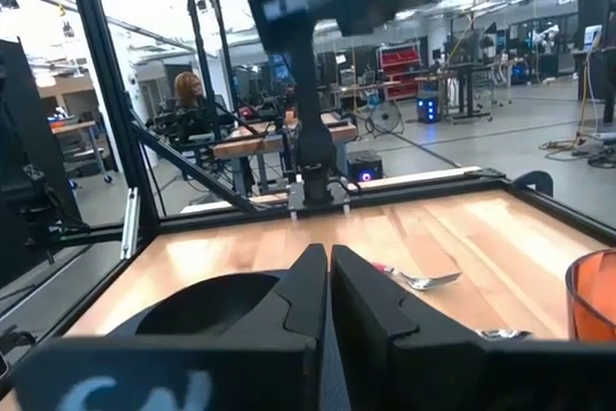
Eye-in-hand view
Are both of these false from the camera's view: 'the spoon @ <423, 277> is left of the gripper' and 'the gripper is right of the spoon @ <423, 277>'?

Yes

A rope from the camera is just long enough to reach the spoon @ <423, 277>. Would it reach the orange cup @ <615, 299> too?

Yes

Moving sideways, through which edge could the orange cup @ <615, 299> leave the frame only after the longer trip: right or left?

Left

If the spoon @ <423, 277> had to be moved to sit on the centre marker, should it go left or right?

Left

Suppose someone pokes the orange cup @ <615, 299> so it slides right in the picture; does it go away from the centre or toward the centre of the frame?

Away from the centre

